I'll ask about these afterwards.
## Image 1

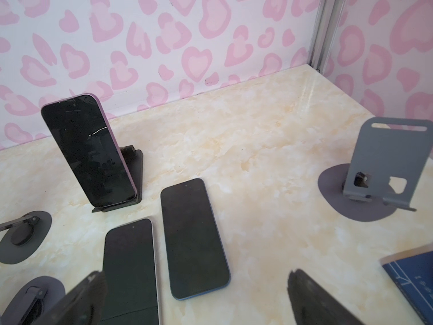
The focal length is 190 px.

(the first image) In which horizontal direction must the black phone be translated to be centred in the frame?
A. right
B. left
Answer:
A. right
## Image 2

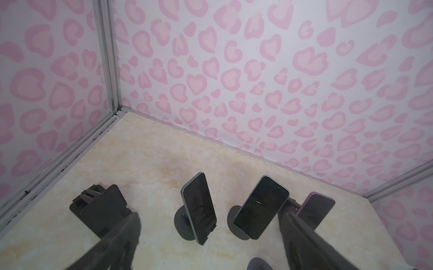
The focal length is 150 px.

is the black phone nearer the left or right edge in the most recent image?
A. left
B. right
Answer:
B. right
